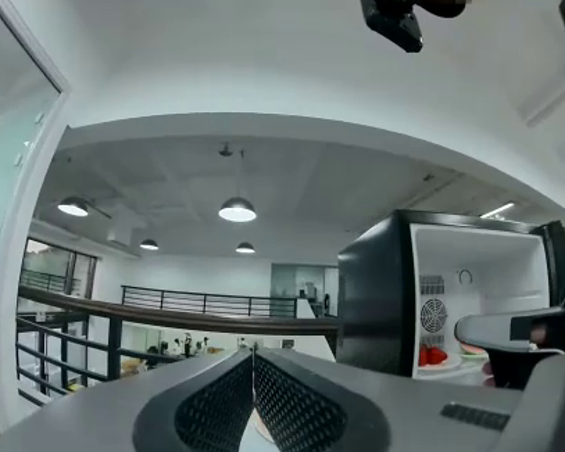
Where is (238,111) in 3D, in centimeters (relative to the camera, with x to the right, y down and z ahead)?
(-24.1, -67.3, 113.7)

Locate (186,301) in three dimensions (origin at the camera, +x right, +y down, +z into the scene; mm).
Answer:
(-2564, 2043, 5052)

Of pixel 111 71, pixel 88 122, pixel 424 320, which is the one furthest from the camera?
pixel 111 71

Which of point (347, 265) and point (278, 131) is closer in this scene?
point (347, 265)

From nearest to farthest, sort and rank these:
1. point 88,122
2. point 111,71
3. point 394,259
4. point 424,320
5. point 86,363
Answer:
1. point 394,259
2. point 424,320
3. point 88,122
4. point 111,71
5. point 86,363

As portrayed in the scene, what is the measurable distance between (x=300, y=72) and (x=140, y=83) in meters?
1.15

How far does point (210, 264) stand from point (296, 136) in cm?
494.7

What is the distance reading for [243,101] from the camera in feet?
3.86

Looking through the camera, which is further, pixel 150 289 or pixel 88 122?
pixel 150 289

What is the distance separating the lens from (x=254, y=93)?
1.22 meters

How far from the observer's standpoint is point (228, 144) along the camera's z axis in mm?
2690

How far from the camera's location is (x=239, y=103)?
1.17 m

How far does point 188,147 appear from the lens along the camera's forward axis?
274.7cm

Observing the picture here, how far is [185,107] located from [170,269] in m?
5.23

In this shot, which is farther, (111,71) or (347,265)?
(111,71)

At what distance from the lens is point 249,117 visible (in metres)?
1.17

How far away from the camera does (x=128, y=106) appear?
1.07m

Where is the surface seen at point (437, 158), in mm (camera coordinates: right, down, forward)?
(1192, -525, 1437)

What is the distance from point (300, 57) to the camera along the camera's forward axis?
145.2cm

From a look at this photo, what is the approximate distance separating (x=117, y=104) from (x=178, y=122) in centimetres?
50.9

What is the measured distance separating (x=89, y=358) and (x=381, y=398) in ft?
21.57

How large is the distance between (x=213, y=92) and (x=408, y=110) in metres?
1.39

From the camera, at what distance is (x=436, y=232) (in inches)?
11.76
